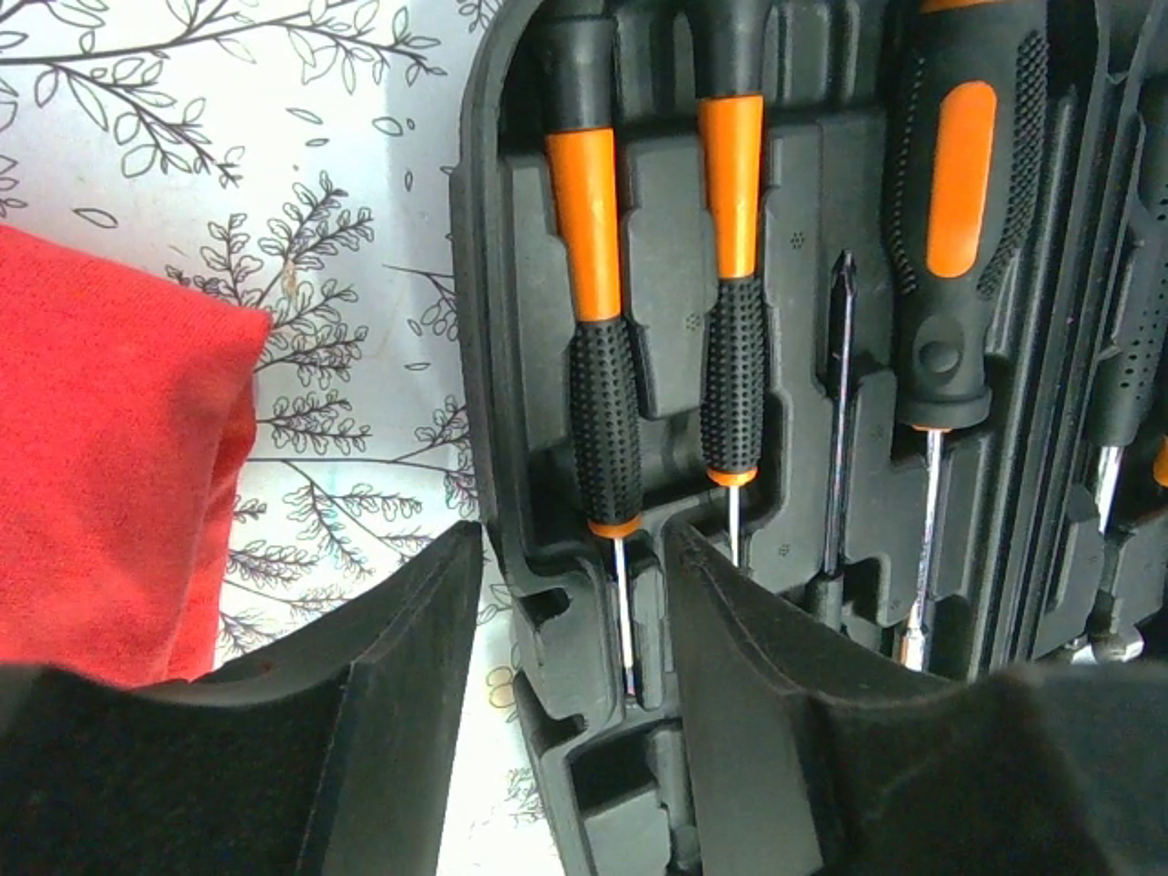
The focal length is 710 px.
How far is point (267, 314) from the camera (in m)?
0.116
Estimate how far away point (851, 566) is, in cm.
19.1
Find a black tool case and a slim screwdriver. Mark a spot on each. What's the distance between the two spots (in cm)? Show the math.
Black tool case: at (1028, 575), depth ≈ 20.7 cm
Slim screwdriver: at (577, 44), depth ≈ 10.9 cm
Offset in the image plane ≈ 16.5 cm
Depth offset = 20.7 − 10.9 = 9.8 cm
Straight-line distance = √(offset in the image plane² + depth offset²) = √(16.5² + 9.8²) = 19.2 cm
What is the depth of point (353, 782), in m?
0.069
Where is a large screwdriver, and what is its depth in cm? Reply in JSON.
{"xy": [971, 114], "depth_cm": 14.0}
